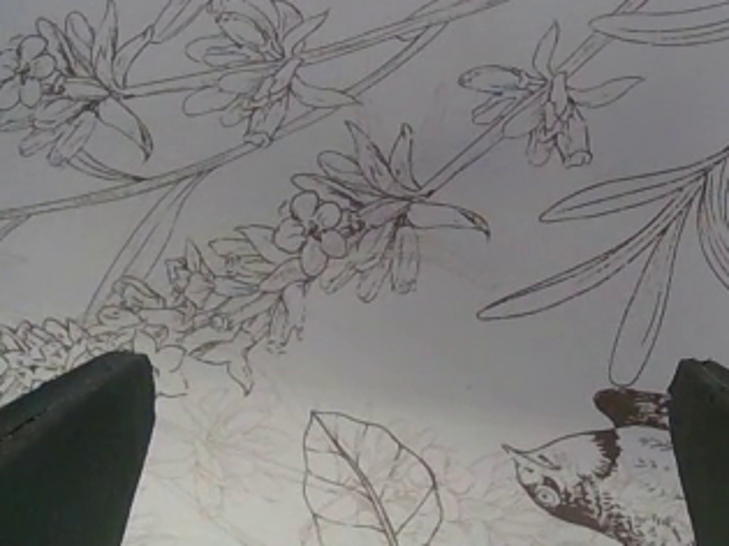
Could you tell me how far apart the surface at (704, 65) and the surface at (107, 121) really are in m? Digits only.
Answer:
0.163
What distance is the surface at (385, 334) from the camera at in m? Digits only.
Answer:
0.235
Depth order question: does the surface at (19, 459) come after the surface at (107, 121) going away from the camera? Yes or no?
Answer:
no
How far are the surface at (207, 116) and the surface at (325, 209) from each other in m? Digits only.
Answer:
0.044
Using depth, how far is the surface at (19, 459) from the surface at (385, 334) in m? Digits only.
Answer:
0.139
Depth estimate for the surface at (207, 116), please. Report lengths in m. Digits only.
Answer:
0.255
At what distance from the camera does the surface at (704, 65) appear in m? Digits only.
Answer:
0.227
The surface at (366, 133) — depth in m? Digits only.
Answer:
0.244
